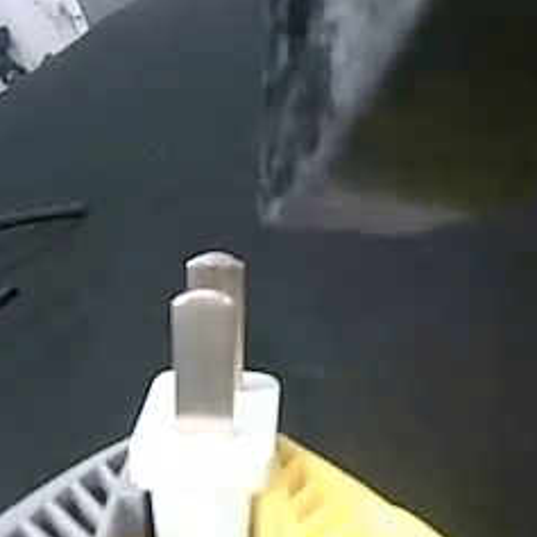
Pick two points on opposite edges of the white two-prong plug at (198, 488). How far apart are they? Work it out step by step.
Real span ≈ 1.4 cm
Edges: (130, 476), (255, 499)
Span in pixels = √((255 − 130)² + (499 − 476)²) = 127 px
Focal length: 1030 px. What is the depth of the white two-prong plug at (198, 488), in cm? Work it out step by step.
Distance = focal length × real span / span in pixels = 1030 × 1.4 / 127 = 11.4 cm
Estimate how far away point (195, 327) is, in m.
0.11
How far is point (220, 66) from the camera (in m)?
0.47
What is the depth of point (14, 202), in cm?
44.0
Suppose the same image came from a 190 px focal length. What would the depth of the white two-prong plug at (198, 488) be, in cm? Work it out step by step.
Distance = focal length × real span / span in pixels = 190 × 1.4 / 127 = 2.1 cm
